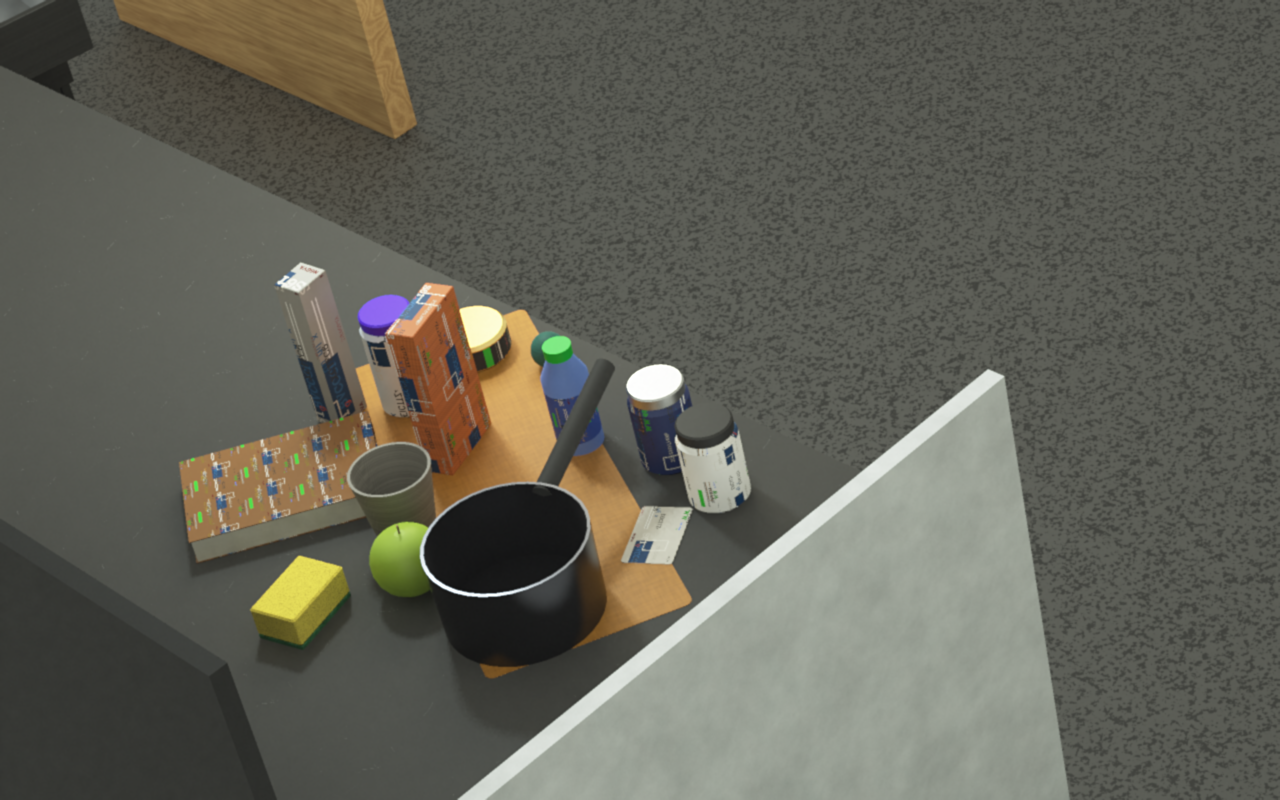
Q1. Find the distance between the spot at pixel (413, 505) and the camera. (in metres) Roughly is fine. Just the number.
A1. 3.2

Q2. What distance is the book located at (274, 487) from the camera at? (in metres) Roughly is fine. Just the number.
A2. 3.4

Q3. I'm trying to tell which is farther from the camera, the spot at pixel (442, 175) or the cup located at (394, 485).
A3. spot at pixel (442, 175)

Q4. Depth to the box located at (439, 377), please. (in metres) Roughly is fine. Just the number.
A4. 3.3

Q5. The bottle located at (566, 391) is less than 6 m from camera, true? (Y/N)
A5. Y

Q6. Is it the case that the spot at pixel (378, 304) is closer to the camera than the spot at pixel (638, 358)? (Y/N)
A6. Y

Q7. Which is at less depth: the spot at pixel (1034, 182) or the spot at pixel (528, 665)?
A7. spot at pixel (528, 665)

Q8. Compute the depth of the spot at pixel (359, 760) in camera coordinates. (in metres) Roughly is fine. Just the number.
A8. 3.1

